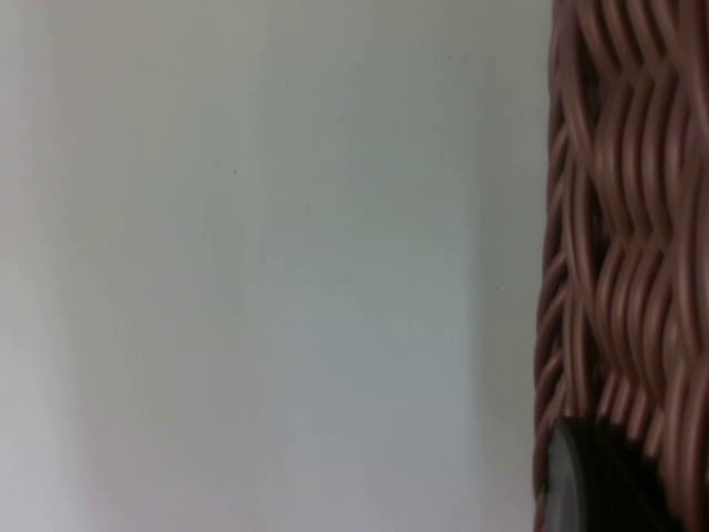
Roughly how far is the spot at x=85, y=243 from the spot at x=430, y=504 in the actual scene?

About 6.9in apart.

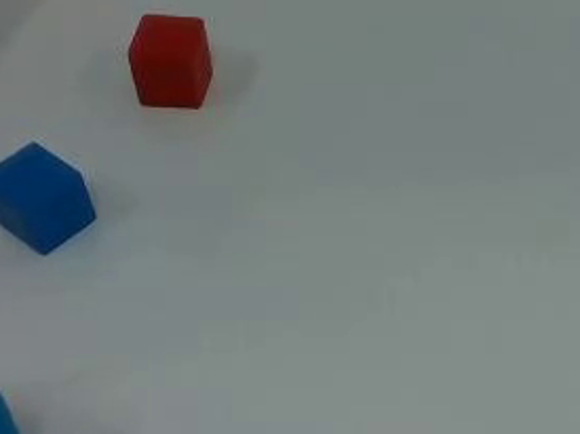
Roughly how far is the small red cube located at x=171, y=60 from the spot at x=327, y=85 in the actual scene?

About 2.9in apart.

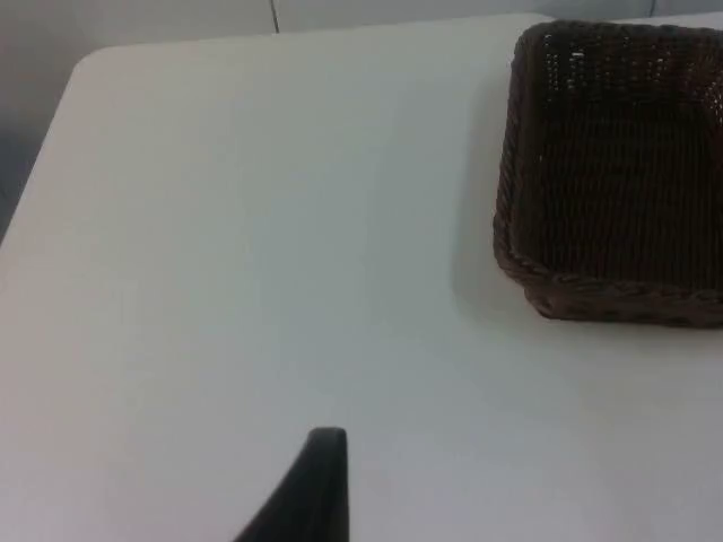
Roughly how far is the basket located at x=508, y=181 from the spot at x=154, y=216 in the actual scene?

About 11.4in apart.

